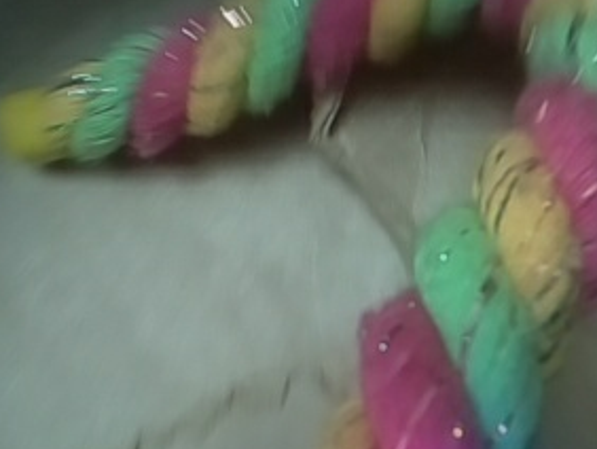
Need depth of the point at column 168, row 348 from the camera. (in millimeters) Digits only.
134
How far is the point at column 157, row 257 from me, looking through this camera in millimeters? Digits only.
136
please estimate depth for the point at column 316, row 293
(in millimeters) Digits only.
133
how far away is the point at column 178, row 367 from the camera in this shot
(in millimeters) Digits only.
133
How far into the scene is the point at column 96, row 257, counting from the camera in millimeters? Digits only.
137
